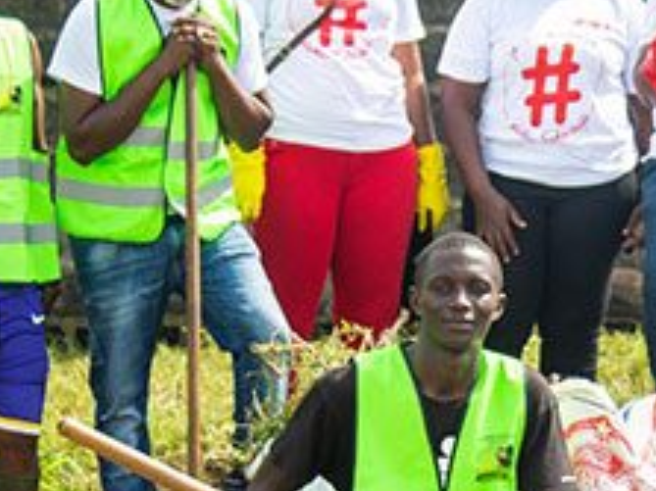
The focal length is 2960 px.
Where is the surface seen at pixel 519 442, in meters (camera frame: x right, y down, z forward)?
(0.37, 0.38, 5.76)

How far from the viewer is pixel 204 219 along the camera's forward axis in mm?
6823

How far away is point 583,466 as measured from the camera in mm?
6227

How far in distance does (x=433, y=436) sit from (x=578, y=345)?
1745 millimetres

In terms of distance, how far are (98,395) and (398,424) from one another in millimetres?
1310

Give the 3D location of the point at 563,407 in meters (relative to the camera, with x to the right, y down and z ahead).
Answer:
(0.51, 0.35, 6.41)

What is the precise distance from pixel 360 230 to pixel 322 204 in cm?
12

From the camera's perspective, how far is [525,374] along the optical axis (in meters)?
5.82

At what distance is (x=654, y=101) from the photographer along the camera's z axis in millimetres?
7175

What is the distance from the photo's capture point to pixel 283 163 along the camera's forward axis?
24.0 ft

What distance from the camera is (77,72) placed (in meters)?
6.73

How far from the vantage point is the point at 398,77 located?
7.40m

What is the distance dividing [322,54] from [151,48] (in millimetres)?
661

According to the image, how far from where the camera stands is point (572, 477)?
5809 mm

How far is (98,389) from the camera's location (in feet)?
22.5

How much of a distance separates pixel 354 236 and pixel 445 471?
5.67 ft

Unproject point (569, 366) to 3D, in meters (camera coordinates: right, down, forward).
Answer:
(0.60, 0.30, 7.43)
